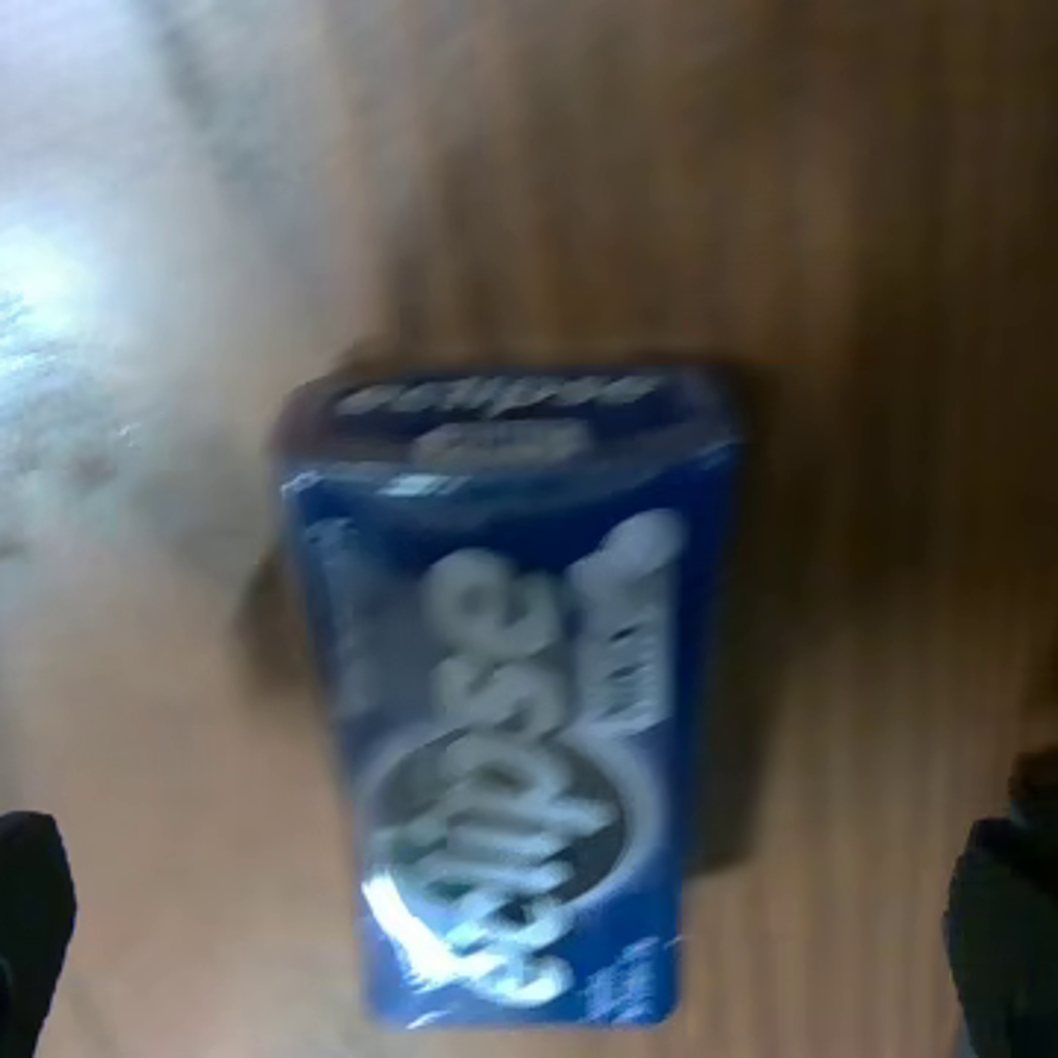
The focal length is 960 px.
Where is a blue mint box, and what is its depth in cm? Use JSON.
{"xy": [504, 495], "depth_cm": 7.8}
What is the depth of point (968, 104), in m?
0.083
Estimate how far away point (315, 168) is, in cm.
8.7
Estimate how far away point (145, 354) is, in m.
0.096
